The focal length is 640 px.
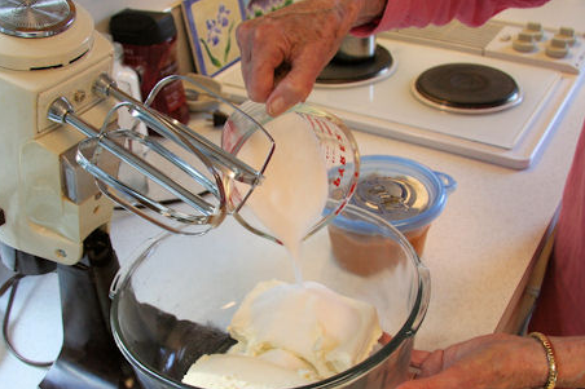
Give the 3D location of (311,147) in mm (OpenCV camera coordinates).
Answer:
(21, -52, 720)

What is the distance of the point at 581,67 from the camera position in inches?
55.0

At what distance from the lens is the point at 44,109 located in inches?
22.2

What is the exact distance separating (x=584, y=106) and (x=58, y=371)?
3.60 feet

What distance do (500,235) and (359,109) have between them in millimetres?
406

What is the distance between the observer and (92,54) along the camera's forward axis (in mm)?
596

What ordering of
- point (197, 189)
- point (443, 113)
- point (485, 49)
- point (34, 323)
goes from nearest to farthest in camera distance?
1. point (34, 323)
2. point (197, 189)
3. point (443, 113)
4. point (485, 49)

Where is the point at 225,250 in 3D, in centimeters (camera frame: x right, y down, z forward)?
(-9, 8, 87)

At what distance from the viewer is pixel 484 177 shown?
110 cm

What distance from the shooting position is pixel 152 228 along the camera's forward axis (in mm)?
977

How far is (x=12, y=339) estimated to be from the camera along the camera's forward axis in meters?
0.80

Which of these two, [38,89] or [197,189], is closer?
[38,89]

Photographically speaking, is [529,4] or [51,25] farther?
[529,4]

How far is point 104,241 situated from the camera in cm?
69

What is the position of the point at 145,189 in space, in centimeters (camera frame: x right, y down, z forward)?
(-23, -1, 100)

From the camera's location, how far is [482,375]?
65 centimetres

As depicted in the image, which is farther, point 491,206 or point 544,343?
point 491,206

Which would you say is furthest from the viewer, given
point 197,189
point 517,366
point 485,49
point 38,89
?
point 485,49

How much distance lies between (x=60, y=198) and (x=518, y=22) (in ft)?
4.43

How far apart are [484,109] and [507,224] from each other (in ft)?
1.05

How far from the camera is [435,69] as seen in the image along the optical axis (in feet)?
4.53

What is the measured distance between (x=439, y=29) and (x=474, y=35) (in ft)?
0.29

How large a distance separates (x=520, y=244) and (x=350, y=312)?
1.18 feet
